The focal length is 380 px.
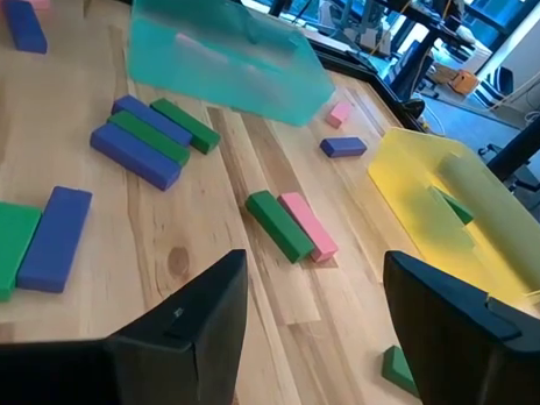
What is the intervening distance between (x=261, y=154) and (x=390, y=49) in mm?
3887

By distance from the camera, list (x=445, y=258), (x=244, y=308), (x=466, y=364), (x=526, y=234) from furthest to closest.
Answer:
(x=526, y=234)
(x=445, y=258)
(x=244, y=308)
(x=466, y=364)

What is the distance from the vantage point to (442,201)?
0.41 meters

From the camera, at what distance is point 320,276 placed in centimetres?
34.0

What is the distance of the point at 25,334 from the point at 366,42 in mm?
3936

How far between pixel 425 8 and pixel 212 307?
129.02 inches

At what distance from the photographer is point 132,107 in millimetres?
366

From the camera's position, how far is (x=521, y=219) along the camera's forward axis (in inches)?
20.07

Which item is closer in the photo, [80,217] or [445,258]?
[80,217]

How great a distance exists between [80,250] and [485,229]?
0.53 metres

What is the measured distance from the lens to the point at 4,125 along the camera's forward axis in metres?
0.31

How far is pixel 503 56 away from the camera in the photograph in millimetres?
4579

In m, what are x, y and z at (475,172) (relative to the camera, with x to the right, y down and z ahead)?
(0.321, -0.046, 0.571)

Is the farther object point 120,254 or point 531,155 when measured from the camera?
point 531,155

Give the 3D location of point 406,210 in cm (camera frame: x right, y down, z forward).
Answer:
(17.0, 0.9, 46.0)

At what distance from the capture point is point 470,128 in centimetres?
382.3

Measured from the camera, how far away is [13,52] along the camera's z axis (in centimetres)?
37.0

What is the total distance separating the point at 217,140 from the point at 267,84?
0.384ft

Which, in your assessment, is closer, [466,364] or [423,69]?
[466,364]

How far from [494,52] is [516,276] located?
5210 mm

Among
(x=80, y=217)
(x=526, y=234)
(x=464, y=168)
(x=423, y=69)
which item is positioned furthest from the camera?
(x=423, y=69)

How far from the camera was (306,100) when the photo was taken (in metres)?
0.49

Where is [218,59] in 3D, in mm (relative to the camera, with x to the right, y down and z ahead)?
(-58, -160, 427)
